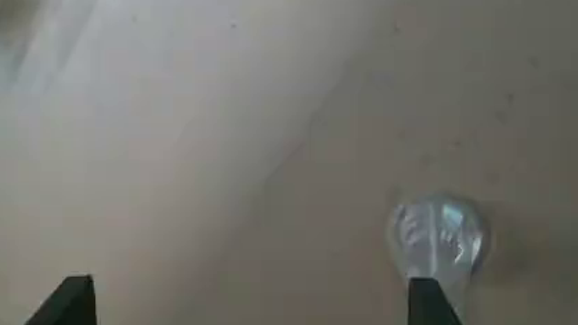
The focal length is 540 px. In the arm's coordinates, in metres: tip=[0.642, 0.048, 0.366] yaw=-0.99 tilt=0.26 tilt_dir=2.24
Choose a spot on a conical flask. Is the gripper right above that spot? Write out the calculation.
Conical flask: pixel (440, 239)
Where the gripper would land: (376, 101)
Offset right in the picture ≈ 0.063 m
Offset up in the picture ≈ -0.131 m
Picture right, in the arm's axes = (cos(yaw), sin(yaw)) = (cos(-0.99), sin(-0.99)) = (0.549, -0.836)
Picture up, in the arm's axes = (-sin(yaw), cos(yaw)) = (0.836, 0.549)
Move = offset right · picture right + offset up · picture up = 0.063 · (0.549, -0.836) + (-0.131) · (0.836, 0.549) = (-0.075, -0.125) m
Target = tip + move = (0.642, 0.048) + (-0.075, -0.125) = (0.567, -0.077) m
Distance to move = √((-0.075)² + (-0.125)²) = 0.146 m
Lined up (within 0.02 m)? 0.146 ≥ 0.02, so no
